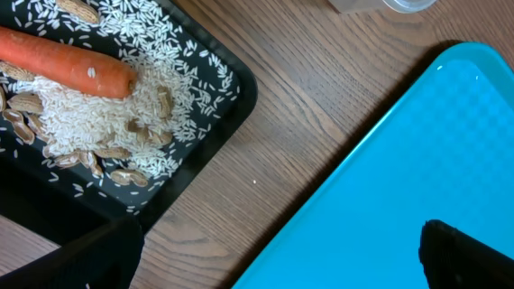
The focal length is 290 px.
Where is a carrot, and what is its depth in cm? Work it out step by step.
Pixel: (66, 63)
Edge pixels: (56, 81), (65, 45)
Size in the image = √((65 − 56)² + (81 − 45)²) = 37 px
Physical size ≈ 2.6 cm
Distance from the camera = focal length × physical size / size in the image = 290 × 2.6 / 37 = 20.4 cm
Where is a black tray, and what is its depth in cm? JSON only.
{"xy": [59, 216], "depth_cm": 22.6}
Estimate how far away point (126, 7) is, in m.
0.217
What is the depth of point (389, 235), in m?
0.310
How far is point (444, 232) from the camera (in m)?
0.084
